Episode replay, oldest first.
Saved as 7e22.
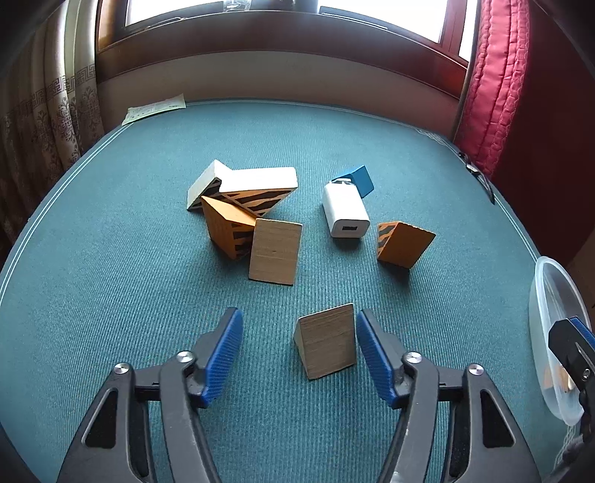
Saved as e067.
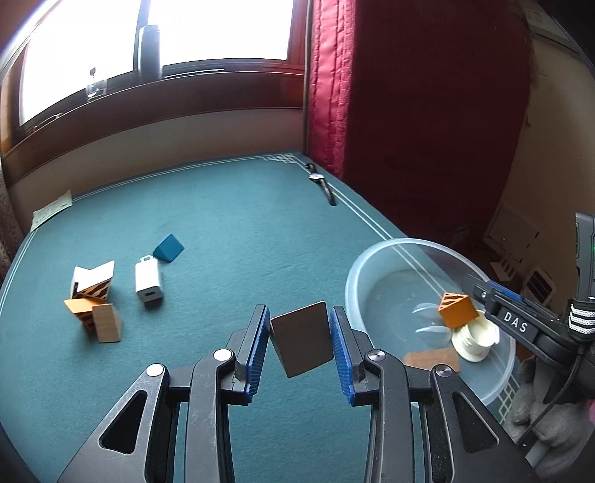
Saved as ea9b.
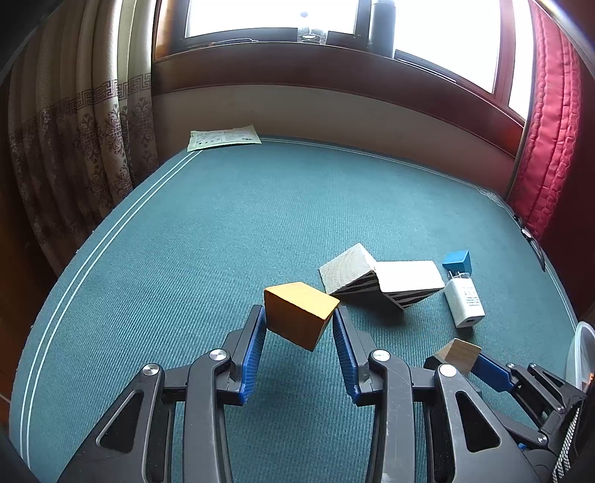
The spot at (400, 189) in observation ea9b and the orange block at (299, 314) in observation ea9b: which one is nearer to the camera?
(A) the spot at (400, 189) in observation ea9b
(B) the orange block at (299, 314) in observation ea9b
B
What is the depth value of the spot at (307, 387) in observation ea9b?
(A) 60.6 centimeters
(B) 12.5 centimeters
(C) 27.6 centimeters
B
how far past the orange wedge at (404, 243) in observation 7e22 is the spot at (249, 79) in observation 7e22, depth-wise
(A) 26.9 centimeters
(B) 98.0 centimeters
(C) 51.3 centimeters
A
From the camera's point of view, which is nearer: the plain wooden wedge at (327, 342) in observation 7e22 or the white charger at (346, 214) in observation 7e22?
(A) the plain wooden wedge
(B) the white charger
A
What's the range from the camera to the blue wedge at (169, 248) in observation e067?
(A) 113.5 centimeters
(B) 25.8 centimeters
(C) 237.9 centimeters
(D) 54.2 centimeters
B
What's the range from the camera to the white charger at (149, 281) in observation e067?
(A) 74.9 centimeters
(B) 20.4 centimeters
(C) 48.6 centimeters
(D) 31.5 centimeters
B
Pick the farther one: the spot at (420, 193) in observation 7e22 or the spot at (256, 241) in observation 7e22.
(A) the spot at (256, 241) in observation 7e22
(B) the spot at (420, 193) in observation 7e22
B
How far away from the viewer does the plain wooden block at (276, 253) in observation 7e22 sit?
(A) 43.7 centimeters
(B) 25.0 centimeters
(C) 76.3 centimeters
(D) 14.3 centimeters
D
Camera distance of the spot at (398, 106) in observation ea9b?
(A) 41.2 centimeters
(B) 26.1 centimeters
A
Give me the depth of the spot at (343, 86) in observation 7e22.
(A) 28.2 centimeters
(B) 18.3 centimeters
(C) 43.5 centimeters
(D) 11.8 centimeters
C
